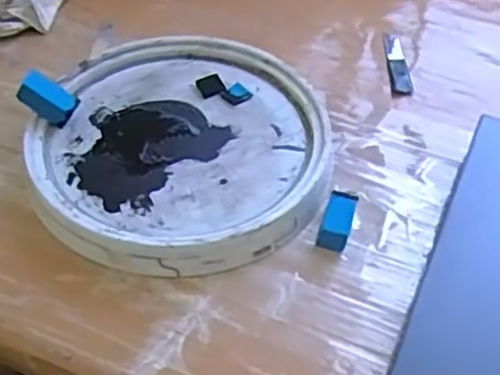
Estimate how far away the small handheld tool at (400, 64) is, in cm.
77.2
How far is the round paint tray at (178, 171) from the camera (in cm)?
66.3
